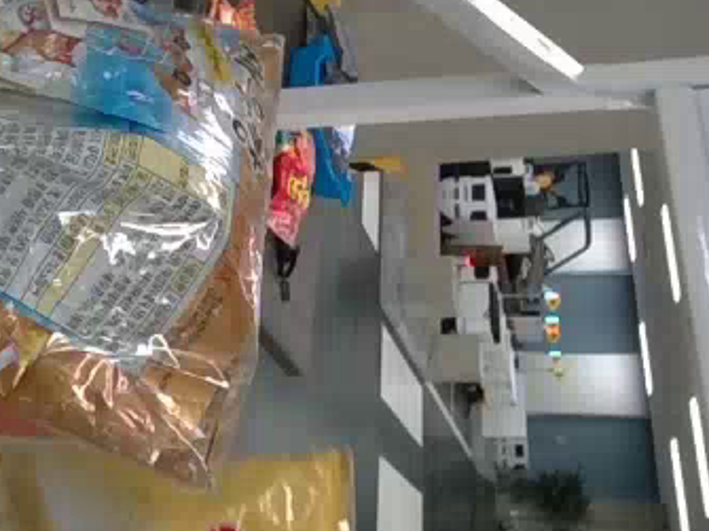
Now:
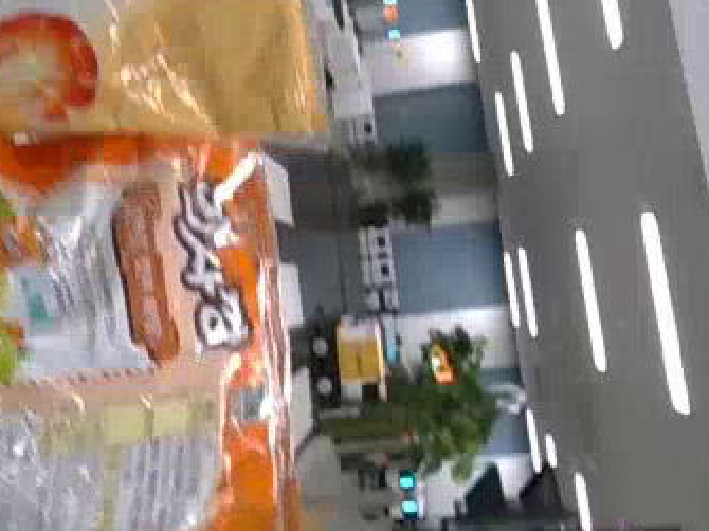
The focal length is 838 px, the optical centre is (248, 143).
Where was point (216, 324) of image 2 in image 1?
out of view
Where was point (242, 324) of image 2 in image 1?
out of view
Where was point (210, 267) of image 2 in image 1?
out of view
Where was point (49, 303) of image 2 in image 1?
out of view
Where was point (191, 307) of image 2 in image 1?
out of view
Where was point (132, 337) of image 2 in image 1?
out of view
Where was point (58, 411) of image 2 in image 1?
out of view
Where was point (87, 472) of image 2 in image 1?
out of view
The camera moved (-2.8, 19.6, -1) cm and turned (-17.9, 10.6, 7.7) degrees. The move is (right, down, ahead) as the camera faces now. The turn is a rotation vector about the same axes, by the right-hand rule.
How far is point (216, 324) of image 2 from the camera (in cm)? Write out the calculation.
In image 1: out of view, so can't triangulate
Estimated depth ≈ 27.5 cm
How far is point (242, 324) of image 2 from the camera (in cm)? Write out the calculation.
In image 1: out of view, so can't triangulate
Estimated depth ≈ 28.3 cm
